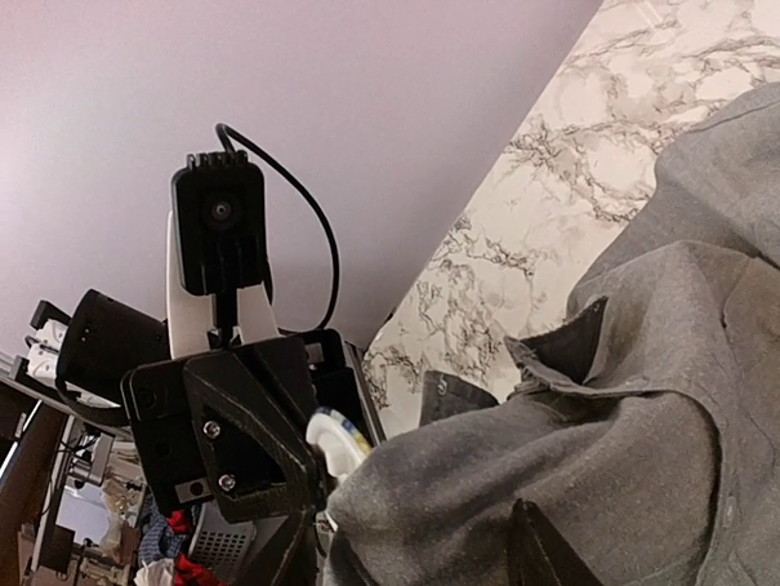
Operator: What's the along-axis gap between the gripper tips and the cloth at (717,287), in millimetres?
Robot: approx. 111 millimetres
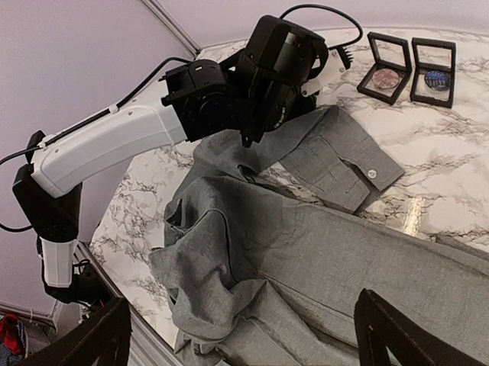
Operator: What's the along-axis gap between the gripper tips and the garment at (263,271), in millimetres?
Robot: approx. 190 millimetres
